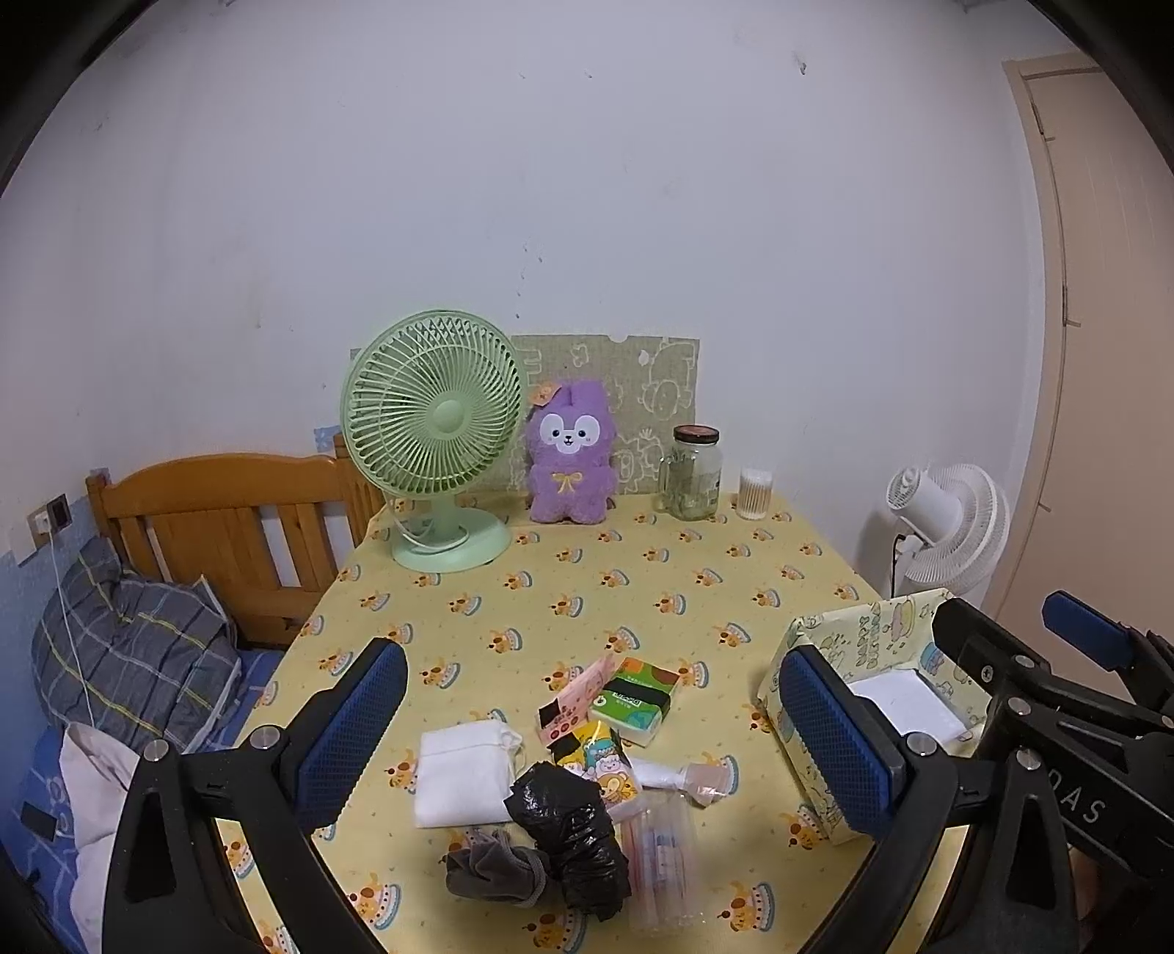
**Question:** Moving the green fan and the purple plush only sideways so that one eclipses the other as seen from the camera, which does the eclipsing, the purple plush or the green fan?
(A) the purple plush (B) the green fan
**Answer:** (B)

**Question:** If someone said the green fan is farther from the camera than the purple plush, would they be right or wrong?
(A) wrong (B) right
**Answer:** (A)

